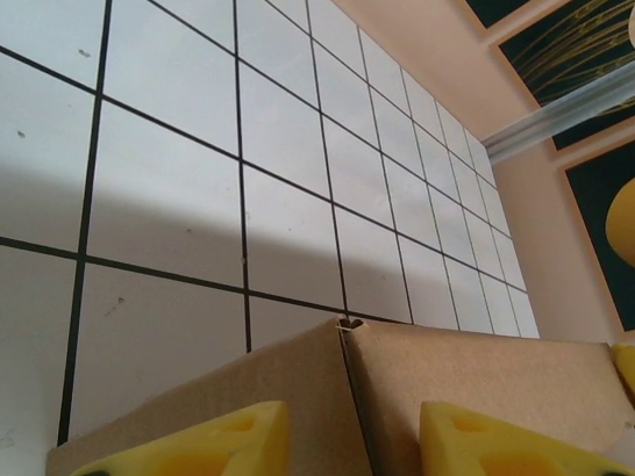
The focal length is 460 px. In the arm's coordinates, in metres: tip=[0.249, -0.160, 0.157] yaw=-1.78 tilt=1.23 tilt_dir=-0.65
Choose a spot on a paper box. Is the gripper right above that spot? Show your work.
Paper box: at (358, 382)
Spot straight below the gripper: (351, 424)
Gap right in the image ≈ 0.000 m
Gap up in the image ≈ 0.008 m
Image right, in the arm's axes = (cos(yaw), sin(yaw)) = (cos(-1.78), sin(-1.78)) = (-0.208, -0.978)
Image up, in the arm's axes = (-sin(yaw), cos(yaw)) = (0.978, -0.208)
Move = gap right × image right + gap up × image up = 0.000 × (-0.208, -0.978) + 0.008 × (0.978, -0.208) = (0.008, -0.002) m
Target = tip + move = (0.249, -0.160) + (0.008, -0.002) = (0.257, -0.162) m
Distance to move = √(0.008² + (-0.002)²) = 0.008 m
Lined up (within 0.02 m)? 0.008 < 0.02, so yes
